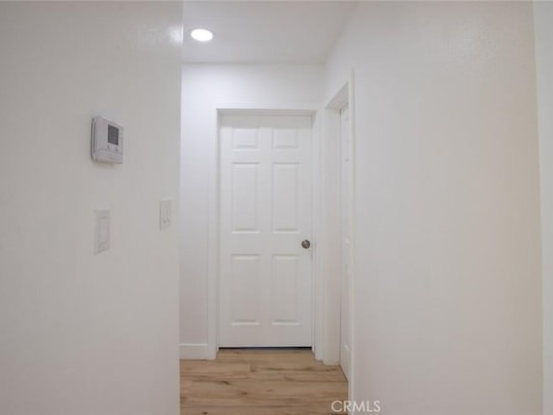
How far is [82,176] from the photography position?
63 cm

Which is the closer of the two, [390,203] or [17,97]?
[17,97]

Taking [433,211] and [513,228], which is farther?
[433,211]

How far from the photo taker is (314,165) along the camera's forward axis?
2.59 m

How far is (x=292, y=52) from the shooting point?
2.31 metres

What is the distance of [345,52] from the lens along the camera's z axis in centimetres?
194

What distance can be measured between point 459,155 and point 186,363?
2.40 m

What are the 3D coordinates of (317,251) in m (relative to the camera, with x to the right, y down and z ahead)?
(0.32, 0.35, 2.52)

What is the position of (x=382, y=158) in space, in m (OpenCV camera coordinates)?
(0.46, -0.21, 1.37)

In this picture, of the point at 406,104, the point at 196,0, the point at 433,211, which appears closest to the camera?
the point at 433,211

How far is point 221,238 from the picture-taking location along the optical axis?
2600mm

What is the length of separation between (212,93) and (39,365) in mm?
2285

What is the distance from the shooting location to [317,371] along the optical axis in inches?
91.5

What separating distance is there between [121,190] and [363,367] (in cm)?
145

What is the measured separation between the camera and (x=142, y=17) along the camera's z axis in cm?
93

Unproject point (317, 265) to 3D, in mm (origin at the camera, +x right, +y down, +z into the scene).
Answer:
(328, 474, 2551)

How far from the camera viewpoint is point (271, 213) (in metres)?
2.62

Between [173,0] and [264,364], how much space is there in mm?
2362

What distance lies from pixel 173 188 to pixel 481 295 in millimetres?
1100

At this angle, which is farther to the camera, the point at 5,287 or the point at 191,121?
the point at 191,121

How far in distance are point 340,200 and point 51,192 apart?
2.08 m

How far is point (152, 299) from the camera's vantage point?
3.47 feet

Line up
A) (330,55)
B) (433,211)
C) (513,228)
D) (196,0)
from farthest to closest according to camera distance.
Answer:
(330,55) → (196,0) → (433,211) → (513,228)
